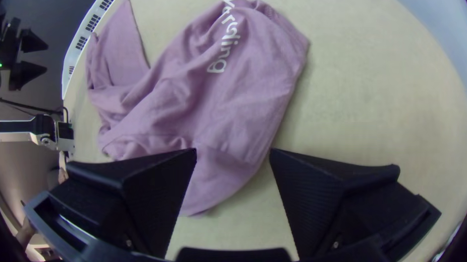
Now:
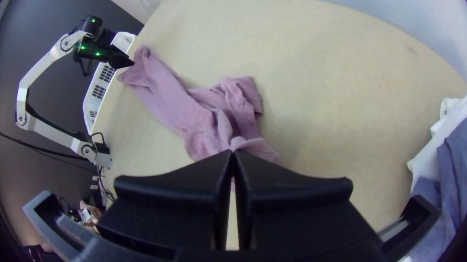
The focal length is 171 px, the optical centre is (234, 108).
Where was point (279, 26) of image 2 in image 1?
[357, 36]
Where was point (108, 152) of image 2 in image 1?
[71, 136]
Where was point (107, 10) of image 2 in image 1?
out of view
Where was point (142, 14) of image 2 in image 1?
out of view
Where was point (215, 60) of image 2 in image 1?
hidden
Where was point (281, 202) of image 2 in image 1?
on the gripper
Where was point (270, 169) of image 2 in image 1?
on the gripper
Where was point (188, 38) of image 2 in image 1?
[181, 1]
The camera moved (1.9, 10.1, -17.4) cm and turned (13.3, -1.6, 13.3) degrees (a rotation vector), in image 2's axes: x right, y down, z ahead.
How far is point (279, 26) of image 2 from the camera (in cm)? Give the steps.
In image 1: (357, 36)
Lens distortion: too large to triangulate
Depth by eye ~ 31.3 cm
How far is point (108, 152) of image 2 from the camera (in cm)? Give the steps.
In image 1: (71, 136)
Lens distortion: too large to triangulate
Depth by eye ~ 45.9 cm
